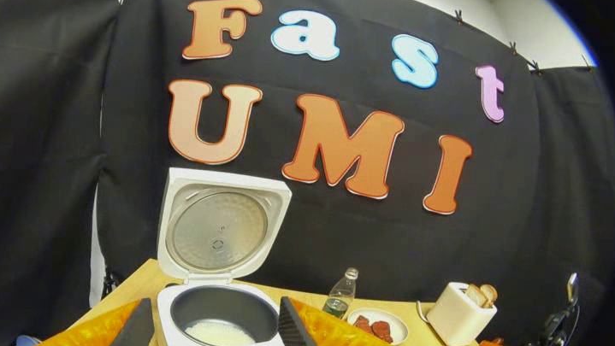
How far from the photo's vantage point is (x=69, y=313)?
633 mm

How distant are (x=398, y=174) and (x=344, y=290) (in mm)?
488

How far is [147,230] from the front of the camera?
90.8 centimetres

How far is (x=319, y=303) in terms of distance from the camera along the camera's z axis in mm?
770

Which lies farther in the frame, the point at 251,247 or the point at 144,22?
the point at 144,22

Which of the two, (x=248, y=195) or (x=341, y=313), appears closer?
(x=248, y=195)

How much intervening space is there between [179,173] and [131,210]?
0.693 metres

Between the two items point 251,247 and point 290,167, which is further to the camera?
point 290,167

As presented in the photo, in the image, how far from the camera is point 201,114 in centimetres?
83.9

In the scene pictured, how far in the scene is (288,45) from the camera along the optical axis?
84.0 centimetres

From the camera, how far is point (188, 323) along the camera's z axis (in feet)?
1.455

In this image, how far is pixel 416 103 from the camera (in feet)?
2.927

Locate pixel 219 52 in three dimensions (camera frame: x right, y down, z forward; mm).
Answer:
(-264, -475, 819)

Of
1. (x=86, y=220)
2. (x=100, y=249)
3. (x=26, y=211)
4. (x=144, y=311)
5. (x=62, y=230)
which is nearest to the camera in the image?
(x=144, y=311)

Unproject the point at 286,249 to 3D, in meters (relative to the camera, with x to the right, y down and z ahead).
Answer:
(-0.061, 0.295, 0.900)

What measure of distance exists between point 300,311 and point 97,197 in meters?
1.053

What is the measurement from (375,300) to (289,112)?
30.43 inches

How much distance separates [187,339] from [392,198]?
0.780 metres

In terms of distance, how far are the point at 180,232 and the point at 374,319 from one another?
2.123 feet

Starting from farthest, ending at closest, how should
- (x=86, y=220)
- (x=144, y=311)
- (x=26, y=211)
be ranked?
1. (x=86, y=220)
2. (x=26, y=211)
3. (x=144, y=311)

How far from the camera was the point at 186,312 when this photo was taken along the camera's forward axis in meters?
0.435

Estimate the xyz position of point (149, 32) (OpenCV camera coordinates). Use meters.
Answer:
(-0.537, -0.639, 0.789)

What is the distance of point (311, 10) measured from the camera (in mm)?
836
